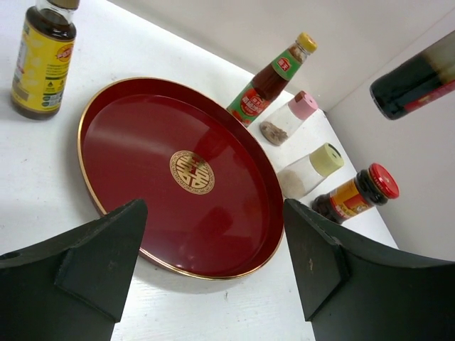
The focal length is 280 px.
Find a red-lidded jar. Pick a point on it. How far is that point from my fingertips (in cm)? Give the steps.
Where the fingertips would meet: at (213, 205), depth: about 14.9 cm
Red-lidded jar: at (373, 186), depth: about 43.7 cm
Forward = object depth - fingertip depth = 43.7 - 14.9 = 28.8 cm
Right of the fingertips: about 24.5 cm
Down from the fingertips: about 0.2 cm
Total distance = sqrt(forward^2 + right^2 + down^2) = sqrt(28.8^2 + 24.5^2 + 0.2^2) = 37.8 cm
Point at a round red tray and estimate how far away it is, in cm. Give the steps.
Pixel: (157, 142)
Opposite edges: (100, 92), (262, 265)
Span in pixels = sqrt((262 - 100)^2 + (265 - 92)^2) = 237 px
Real span: about 28.5 cm
Distance from the camera = focal length * real span / span in pixels = 280 * 28.5 / 237 = 33.7 cm
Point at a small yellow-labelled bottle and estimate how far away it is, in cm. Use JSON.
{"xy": [50, 28], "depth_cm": 22.4}
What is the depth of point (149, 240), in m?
0.288
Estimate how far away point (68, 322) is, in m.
0.077
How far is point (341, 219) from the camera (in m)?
0.490
